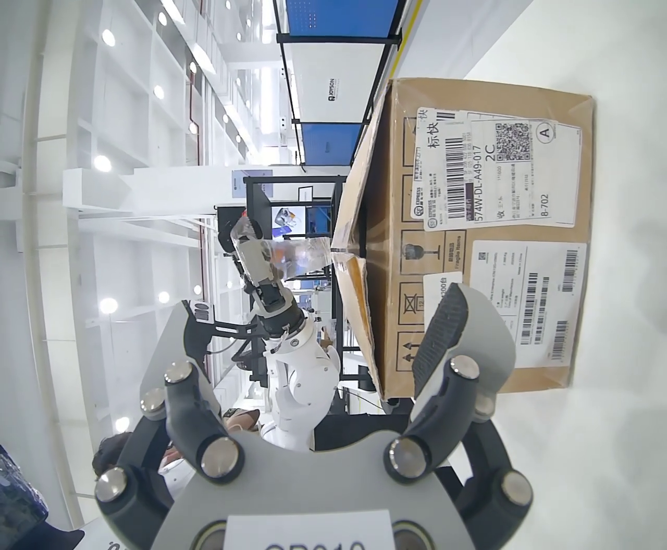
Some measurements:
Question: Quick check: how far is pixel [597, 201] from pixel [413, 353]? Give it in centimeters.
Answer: 18.5

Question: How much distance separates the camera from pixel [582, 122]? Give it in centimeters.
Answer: 17.1

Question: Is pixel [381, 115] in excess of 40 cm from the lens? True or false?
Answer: False.

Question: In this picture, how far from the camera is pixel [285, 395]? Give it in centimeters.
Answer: 36.7

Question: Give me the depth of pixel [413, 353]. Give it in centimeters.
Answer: 19.4

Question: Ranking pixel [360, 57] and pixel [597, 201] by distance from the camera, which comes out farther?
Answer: pixel [360, 57]

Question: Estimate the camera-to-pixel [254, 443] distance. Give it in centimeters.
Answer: 6.3

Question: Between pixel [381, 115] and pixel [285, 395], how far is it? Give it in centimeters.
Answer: 35.8

